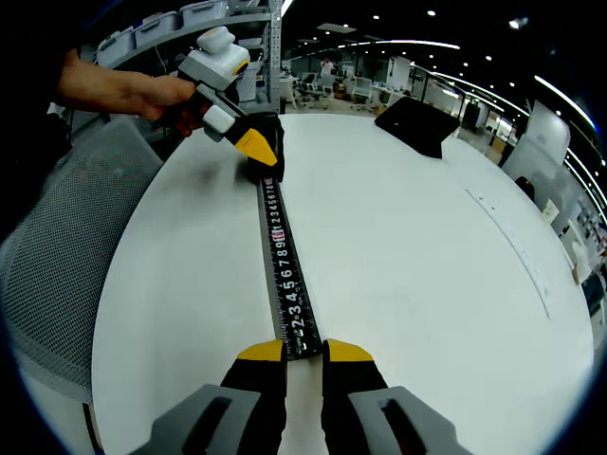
In the depth comparison of the spot at (316, 145) and the spot at (158, 342), the closer one is the spot at (158, 342).
The spot at (322, 287) is at a depth of 159 millimetres.
From the lens, the spot at (240, 300) is about 146 millimetres away.
